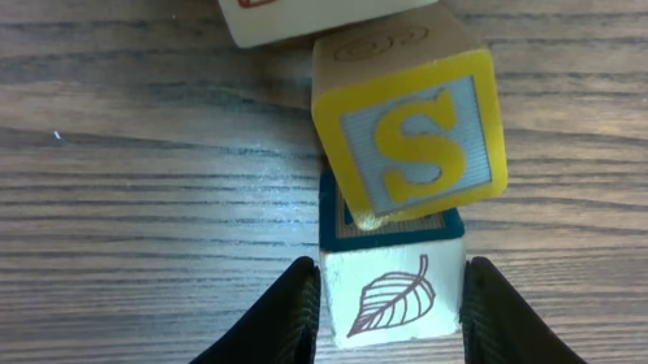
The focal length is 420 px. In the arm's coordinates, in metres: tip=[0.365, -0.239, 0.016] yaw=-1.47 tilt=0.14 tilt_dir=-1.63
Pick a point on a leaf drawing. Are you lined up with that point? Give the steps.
Leaf drawing: at (398, 297)
Going straight down, the gripper lands at: (382, 280)
Gap right in the image: about 0.002 m
Gap up in the image: about 0.002 m
Image right, in the arm's axes = (cos(yaw), sin(yaw)) = (cos(-1.47), sin(-1.47)) = (0.101, -0.995)
Image up, in the arm's axes = (-sin(yaw), cos(yaw)) = (0.995, 0.101)
Move = gap right * image right + gap up * image up = 0.002 * (0.101, -0.995) + 0.002 * (0.995, 0.101) = (0.002, -0.002) m
Goal = tip + move = (0.365, -0.239) + (0.002, -0.002) = (0.367, -0.241) m
Distance to move = sqrt(0.002^2 + (-0.002)^2) = 0.003 m
Lined up (within 0.02 m)? 0.003 < 0.02, so yes
